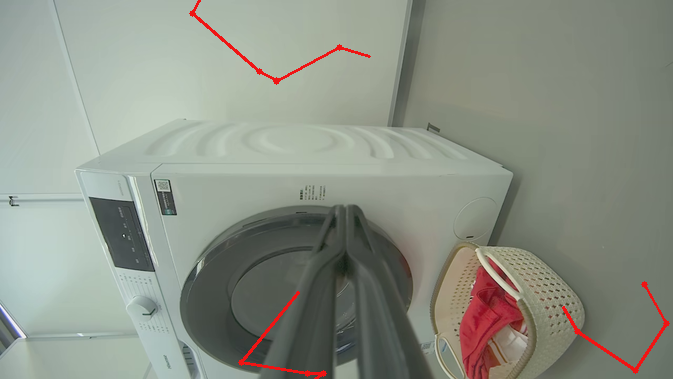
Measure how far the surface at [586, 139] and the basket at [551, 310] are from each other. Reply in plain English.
The 3D distance between the surface at [586, 139] and the basket at [551, 310] comes to 25.9 centimeters.

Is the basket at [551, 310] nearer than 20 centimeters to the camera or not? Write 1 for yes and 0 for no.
0

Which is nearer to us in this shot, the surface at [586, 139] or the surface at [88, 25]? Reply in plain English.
Between the surface at [88, 25] and the surface at [586, 139], the nearer to the camera turns out to be the surface at [586, 139].

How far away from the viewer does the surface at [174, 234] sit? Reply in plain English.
The surface at [174, 234] appears at a camera distance of 40.3 centimeters.

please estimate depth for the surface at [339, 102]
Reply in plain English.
From the look of it, the surface at [339, 102] is 96.3 centimeters from the camera.

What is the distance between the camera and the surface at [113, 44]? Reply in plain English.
The distance from the camera to the surface at [113, 44] comes out to 77.5 centimeters.

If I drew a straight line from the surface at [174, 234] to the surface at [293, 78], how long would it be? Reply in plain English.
A straight line from the surface at [174, 234] to the surface at [293, 78] would be 68.1 centimeters long.

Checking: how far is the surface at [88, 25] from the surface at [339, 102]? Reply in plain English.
The vector from the surface at [88, 25] to the surface at [339, 102] has a length of 82.1 centimeters.

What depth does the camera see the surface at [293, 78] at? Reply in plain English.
Along the camera's viewing axis, the surface at [293, 78] is 89.9 centimeters out.

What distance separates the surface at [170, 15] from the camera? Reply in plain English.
In this image, the depth of the surface at [170, 15] is roughly 76.2 centimeters.

